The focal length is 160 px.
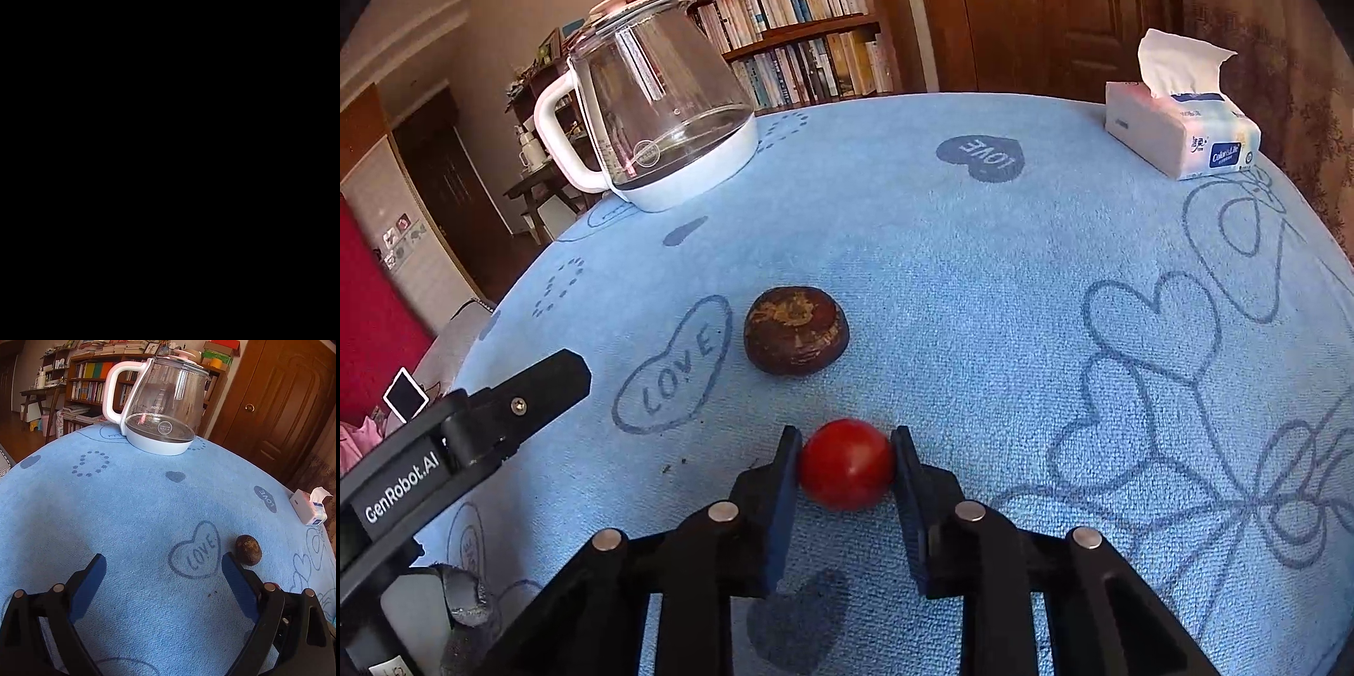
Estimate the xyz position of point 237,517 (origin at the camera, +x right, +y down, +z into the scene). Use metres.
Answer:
(0.105, 0.015, 0.225)

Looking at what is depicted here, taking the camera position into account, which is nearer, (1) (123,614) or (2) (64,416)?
(1) (123,614)

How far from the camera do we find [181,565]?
0.153 meters

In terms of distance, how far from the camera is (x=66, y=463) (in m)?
0.189

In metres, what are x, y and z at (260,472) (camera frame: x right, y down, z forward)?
(0.263, -0.102, 0.389)

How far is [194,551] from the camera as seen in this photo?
0.168 meters

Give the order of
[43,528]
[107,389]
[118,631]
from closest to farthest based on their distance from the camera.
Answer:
[118,631]
[43,528]
[107,389]

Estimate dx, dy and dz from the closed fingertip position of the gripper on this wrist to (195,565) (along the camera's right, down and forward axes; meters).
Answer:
(0.032, 0.022, 0.027)

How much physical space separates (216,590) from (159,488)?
0.477 feet

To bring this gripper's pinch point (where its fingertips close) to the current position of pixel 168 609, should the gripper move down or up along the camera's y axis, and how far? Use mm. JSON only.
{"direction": "down", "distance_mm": 52}

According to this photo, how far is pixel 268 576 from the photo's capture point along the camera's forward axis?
0.170 meters

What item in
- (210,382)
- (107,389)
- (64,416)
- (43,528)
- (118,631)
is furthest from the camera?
(64,416)

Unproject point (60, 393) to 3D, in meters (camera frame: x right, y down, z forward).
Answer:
(-1.222, -1.334, 1.146)

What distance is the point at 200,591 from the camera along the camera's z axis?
0.138 meters

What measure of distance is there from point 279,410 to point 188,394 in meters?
1.169

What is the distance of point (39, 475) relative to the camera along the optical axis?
15.9 centimetres

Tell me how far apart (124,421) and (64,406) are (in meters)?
1.863

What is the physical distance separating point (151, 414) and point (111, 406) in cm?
8.7

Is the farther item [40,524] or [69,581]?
[40,524]

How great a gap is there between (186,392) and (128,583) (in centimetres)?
29.9

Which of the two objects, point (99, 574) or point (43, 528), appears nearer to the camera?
point (99, 574)

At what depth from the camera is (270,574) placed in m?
0.172

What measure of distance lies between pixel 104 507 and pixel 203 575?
131 millimetres

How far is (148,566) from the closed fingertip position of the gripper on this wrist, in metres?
0.026

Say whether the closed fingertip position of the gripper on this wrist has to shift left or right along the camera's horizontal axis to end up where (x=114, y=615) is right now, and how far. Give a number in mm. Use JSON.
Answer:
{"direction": "left", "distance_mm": 39}

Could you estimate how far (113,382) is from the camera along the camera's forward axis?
20.6 cm

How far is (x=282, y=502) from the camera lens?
322 millimetres
